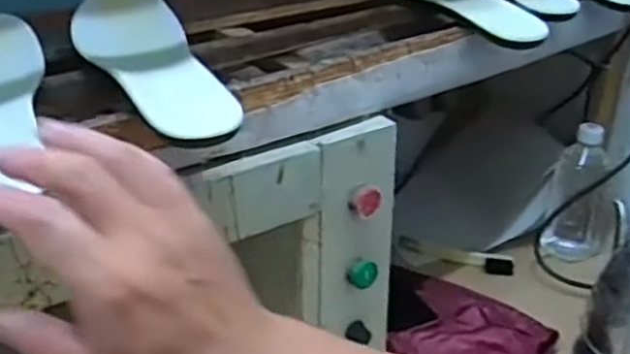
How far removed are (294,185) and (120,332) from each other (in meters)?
0.310

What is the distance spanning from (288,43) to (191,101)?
0.199m

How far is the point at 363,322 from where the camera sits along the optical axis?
0.695 metres

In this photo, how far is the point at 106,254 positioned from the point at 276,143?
29.8 cm

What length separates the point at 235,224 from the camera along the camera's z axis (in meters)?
0.565

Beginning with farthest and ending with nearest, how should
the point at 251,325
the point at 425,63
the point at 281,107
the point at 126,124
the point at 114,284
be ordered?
the point at 425,63 > the point at 281,107 > the point at 126,124 > the point at 251,325 > the point at 114,284

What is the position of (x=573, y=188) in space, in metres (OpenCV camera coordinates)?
(0.329, 0.014, 0.898)

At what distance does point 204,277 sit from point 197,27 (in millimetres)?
427

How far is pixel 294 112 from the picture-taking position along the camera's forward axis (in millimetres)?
588

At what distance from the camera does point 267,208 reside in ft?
1.912

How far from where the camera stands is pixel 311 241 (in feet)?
2.046

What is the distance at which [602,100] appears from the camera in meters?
0.941

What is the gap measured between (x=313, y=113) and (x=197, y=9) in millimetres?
210

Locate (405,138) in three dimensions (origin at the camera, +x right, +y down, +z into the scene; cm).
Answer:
(12.5, -5.4, 96.8)

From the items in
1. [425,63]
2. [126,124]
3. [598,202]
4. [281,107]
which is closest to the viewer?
[126,124]

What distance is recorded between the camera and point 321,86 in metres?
0.599

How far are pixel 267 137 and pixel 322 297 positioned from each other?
0.556 feet

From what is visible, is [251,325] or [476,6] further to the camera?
[476,6]

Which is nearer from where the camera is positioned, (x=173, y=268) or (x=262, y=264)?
(x=173, y=268)

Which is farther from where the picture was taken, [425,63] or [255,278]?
[425,63]

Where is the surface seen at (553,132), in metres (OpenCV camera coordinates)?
(0.340, -0.064, 0.999)

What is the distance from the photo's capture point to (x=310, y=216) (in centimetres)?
61.3

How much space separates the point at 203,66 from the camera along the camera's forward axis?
530 millimetres
